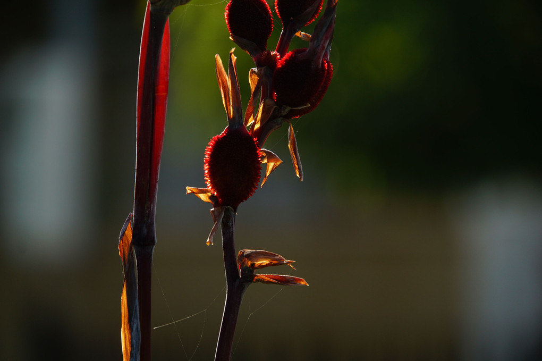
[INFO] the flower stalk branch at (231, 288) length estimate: 5.5 cm
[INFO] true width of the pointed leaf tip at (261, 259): 0.7 cm
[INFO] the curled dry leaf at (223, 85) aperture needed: 0.3 cm
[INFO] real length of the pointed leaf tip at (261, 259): 2.1 cm
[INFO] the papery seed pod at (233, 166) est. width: 2.0 cm
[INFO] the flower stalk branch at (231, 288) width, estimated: 0.7 cm
